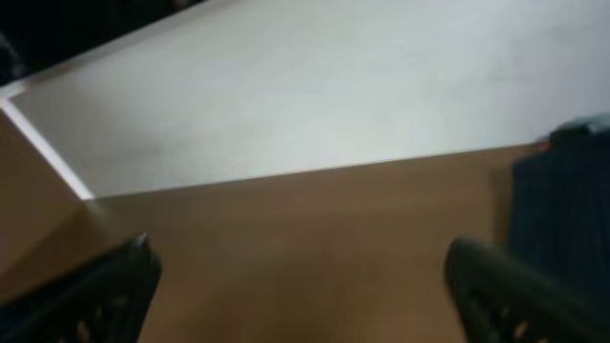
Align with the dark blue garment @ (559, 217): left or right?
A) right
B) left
A
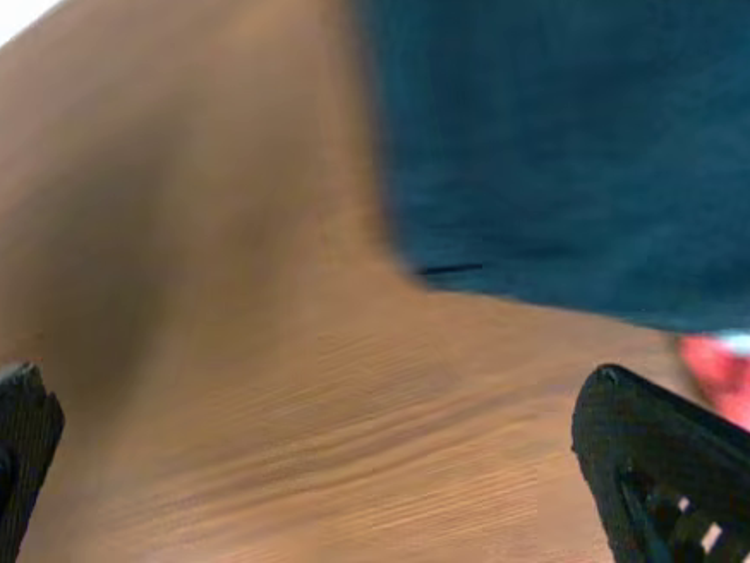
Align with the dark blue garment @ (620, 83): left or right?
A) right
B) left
A
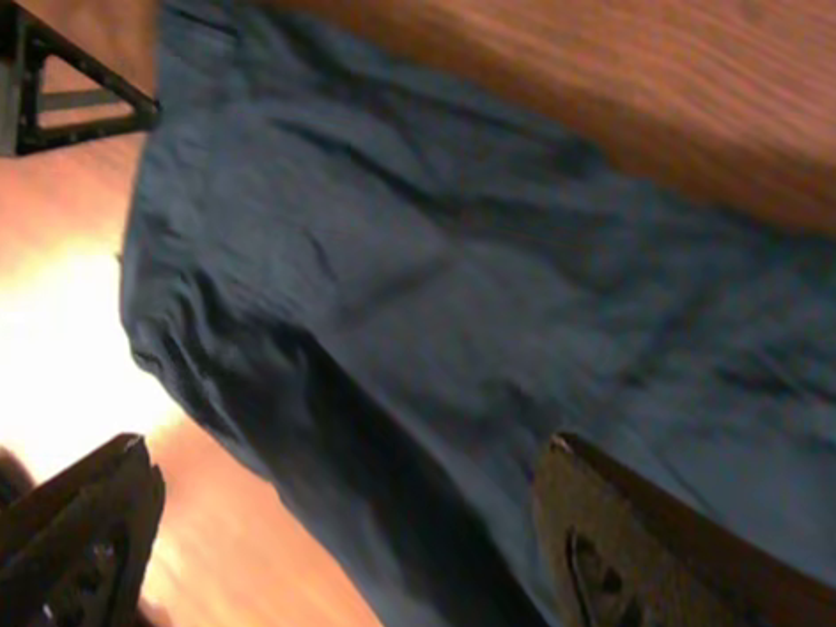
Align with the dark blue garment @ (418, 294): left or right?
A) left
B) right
B
